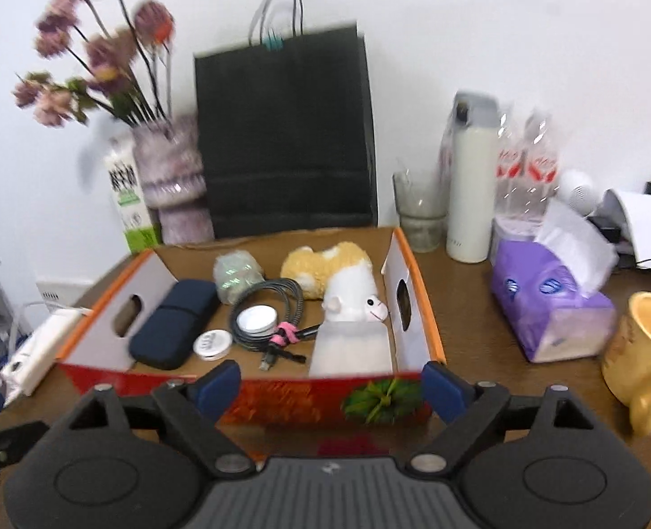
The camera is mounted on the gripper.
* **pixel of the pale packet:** x=349, y=349
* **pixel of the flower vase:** x=175, y=179
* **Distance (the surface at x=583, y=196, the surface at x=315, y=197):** 42 cm
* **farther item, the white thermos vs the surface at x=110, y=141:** the surface at x=110, y=141
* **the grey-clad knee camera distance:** not in this picture
